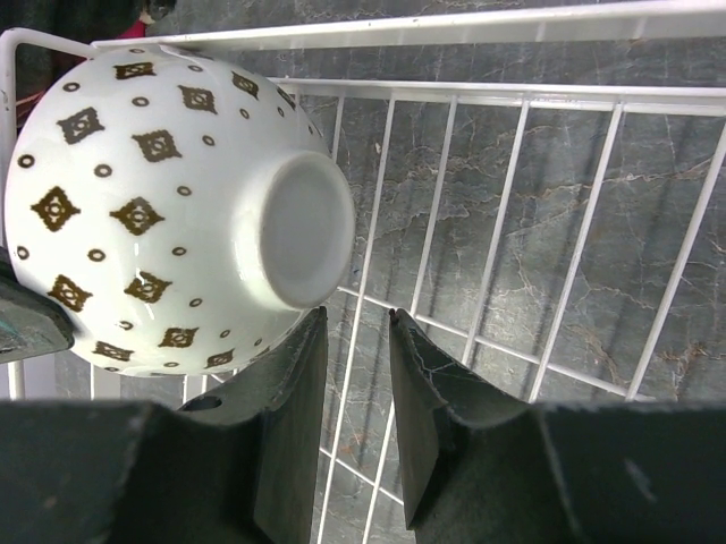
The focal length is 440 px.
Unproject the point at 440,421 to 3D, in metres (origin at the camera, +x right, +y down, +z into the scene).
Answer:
(0.011, 0.020, 0.060)

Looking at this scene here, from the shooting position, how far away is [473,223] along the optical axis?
0.20 meters

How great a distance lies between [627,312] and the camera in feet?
0.56

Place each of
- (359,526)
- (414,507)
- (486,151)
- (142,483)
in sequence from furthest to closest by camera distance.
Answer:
(359,526), (486,151), (414,507), (142,483)

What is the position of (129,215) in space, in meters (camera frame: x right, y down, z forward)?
(-0.056, -0.014, 0.105)

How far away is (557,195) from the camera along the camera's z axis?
0.589 feet

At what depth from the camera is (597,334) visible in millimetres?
177

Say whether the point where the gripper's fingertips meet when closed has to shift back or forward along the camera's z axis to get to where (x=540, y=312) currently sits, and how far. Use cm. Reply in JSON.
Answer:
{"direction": "forward", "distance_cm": 4.0}

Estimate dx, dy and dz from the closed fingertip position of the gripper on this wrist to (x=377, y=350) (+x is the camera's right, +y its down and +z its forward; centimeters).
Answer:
(1.0, 2.6, 9.8)

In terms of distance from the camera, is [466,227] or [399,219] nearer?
[466,227]

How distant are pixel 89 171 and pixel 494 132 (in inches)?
6.08

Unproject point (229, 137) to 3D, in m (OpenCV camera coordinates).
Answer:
(-0.035, -0.036, 0.116)

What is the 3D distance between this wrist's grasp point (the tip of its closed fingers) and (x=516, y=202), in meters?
0.09

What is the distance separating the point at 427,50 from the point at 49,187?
0.547 ft

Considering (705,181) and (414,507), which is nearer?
(414,507)

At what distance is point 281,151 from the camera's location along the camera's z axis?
0.12 metres

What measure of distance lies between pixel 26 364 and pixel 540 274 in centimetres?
72.7

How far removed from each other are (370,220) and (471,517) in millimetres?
193

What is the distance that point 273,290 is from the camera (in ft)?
0.39

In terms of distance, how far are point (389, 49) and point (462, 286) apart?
122mm

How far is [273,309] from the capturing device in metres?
0.13

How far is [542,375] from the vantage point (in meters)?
0.19

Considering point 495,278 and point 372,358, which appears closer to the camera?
point 495,278

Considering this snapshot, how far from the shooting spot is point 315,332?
0.12 m

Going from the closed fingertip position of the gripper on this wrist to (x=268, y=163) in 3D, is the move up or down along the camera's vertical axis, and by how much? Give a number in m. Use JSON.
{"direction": "up", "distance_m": 0.046}

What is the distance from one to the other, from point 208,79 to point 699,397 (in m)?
0.20

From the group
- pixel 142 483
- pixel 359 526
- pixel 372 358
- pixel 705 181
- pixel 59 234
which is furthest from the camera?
pixel 359 526
